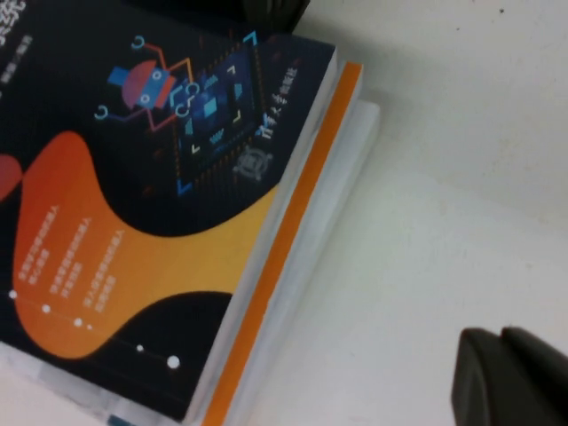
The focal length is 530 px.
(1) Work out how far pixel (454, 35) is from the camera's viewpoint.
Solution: about 31.3 cm
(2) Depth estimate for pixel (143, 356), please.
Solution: about 21.3 cm
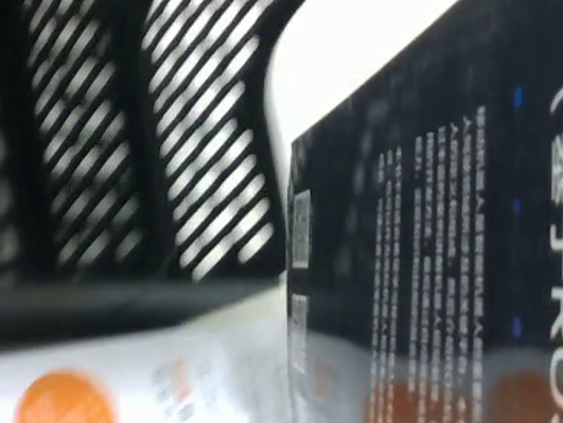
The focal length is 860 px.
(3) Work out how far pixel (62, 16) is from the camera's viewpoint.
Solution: about 49.3 cm
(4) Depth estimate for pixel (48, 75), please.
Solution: about 48.7 cm
